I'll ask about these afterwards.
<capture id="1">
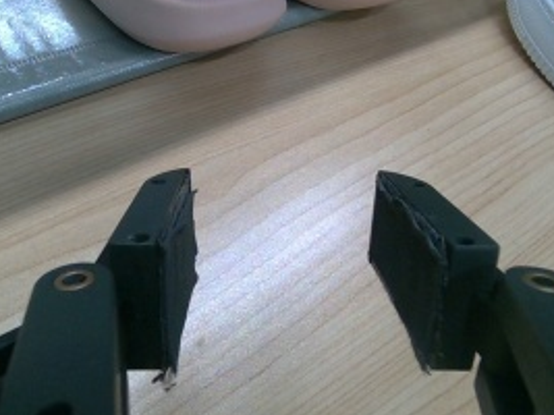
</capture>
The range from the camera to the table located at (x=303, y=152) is 0.214 meters.
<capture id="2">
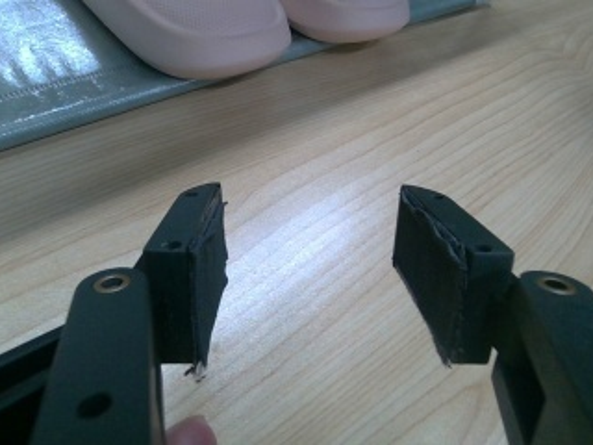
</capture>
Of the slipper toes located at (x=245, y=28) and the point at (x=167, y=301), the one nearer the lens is the point at (x=167, y=301).
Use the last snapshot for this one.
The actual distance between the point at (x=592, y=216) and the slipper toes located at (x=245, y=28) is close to 0.235 meters.
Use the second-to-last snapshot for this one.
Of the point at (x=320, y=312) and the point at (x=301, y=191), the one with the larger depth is the point at (x=301, y=191).
